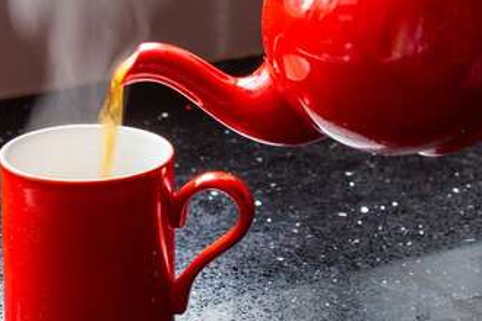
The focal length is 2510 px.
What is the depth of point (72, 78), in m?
1.558
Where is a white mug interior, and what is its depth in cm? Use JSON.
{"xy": [82, 153], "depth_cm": 120.5}
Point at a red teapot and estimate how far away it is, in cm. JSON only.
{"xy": [400, 0], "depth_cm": 104.7}
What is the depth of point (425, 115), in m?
1.066
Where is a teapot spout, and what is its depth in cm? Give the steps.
Position in the image: (224, 94)
Edges: (135, 53), (319, 137)
Size in the image = sqrt((319 - 135)**2 + (137 - 53)**2) = 202 px
Physical size ~ 9.1 cm
Distance from the camera = focal length * physical size / size in the image = 2510 * 9.1 / 202 = 113.1 cm
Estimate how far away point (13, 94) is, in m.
1.538
